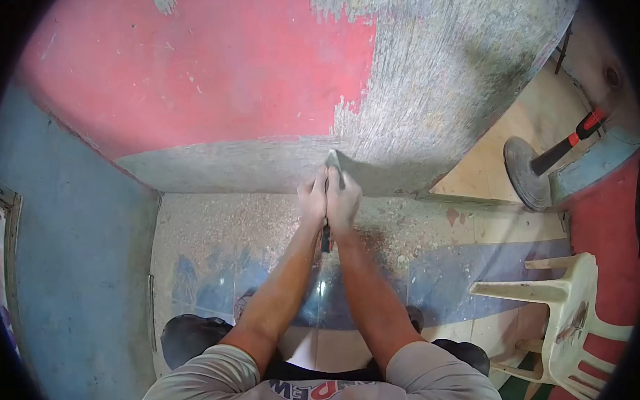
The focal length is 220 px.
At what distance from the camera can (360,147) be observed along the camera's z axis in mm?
468

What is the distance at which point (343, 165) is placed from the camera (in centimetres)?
53.5

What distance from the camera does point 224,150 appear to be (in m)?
0.497

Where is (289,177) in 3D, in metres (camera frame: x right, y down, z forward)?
(-0.089, -0.067, 0.637)

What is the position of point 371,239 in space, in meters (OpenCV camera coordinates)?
(0.173, 0.131, 0.709)

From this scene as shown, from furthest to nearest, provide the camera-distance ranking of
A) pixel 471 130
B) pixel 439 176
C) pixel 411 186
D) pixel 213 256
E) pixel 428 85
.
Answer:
pixel 213 256 > pixel 411 186 > pixel 439 176 > pixel 471 130 > pixel 428 85

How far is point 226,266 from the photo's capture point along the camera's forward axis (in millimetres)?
708

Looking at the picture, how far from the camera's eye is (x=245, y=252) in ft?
2.362

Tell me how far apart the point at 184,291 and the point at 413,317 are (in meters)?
0.850

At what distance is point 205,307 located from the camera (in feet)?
2.128

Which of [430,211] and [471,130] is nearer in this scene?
[471,130]

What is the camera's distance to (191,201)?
0.786 metres

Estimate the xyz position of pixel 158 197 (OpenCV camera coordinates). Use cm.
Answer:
(-72.4, -2.0, 78.8)

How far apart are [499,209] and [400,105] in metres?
0.734

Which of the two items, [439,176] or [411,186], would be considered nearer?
[439,176]

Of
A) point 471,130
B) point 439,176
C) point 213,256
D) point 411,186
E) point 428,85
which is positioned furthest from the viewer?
point 213,256

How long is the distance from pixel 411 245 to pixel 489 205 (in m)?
0.401

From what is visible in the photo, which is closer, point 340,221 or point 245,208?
point 340,221

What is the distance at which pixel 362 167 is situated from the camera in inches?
21.62

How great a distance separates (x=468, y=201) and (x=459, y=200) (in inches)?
2.66

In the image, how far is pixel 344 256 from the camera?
0.425 metres

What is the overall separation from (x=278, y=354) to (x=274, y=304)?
0.417m

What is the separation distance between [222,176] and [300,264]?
41.3 centimetres
